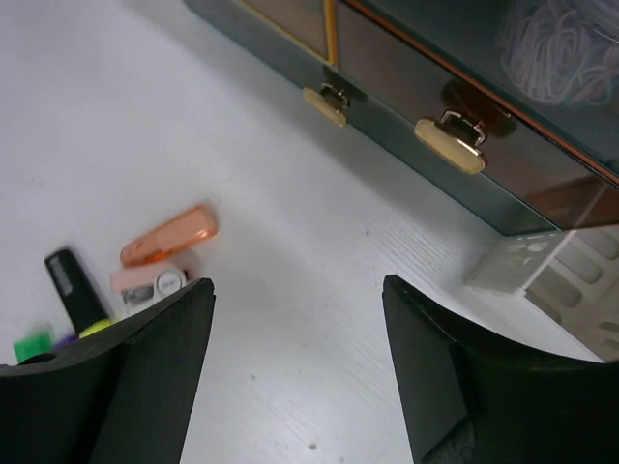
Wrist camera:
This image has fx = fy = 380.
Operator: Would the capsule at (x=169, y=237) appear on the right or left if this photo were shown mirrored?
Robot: right
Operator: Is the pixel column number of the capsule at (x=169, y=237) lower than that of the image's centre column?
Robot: yes
